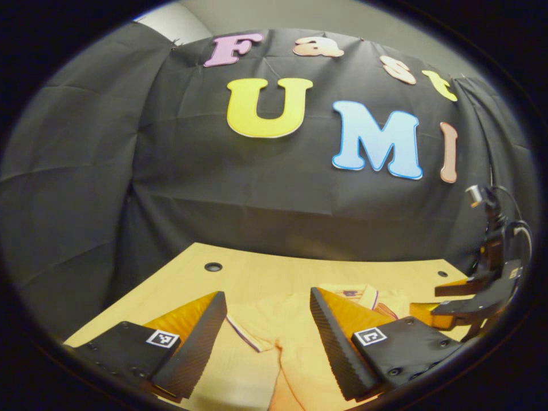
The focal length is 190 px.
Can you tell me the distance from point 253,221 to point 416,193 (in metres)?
0.704

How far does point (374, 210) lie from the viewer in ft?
2.081

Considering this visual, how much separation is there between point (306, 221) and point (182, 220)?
0.542m

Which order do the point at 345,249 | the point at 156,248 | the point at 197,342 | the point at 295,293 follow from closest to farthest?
the point at 197,342 → the point at 295,293 → the point at 345,249 → the point at 156,248

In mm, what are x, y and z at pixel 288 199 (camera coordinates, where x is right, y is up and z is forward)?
(55, 26, 685)

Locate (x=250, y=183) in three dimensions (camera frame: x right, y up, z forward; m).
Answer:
(-0.092, 0.098, 0.701)

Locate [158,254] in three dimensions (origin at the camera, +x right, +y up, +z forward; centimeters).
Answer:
(-61.3, -29.7, 80.4)

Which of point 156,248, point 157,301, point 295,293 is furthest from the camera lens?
point 156,248

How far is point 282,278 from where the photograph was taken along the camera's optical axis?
528 millimetres

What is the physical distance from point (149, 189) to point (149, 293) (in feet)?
1.988

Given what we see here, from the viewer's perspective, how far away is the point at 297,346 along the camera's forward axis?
0.828 ft

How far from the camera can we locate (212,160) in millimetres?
706

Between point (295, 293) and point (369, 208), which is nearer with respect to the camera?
point (295, 293)

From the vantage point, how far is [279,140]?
2.196ft

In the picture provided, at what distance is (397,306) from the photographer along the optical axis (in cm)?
33.6

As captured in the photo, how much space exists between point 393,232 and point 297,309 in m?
0.526

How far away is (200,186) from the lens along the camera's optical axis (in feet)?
2.377

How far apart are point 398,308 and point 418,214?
0.474 meters

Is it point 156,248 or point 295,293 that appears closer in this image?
point 295,293

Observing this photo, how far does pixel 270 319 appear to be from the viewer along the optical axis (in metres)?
0.340

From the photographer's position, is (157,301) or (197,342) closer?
(197,342)

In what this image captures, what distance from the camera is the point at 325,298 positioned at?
12.1 cm

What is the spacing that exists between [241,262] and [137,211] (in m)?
0.656
